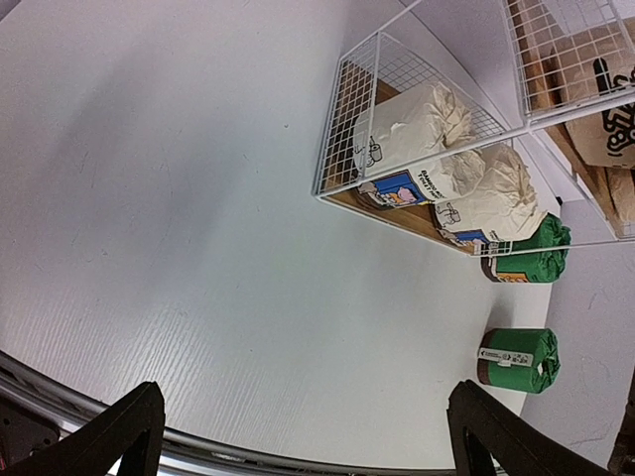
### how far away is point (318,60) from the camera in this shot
Roughly 38.7 centimetres.

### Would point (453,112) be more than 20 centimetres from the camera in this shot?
Yep.

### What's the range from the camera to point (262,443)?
31.0 centimetres from the camera.

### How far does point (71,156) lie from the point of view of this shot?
Its depth is about 24.6 centimetres.

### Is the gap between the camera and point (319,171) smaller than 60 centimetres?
Yep.

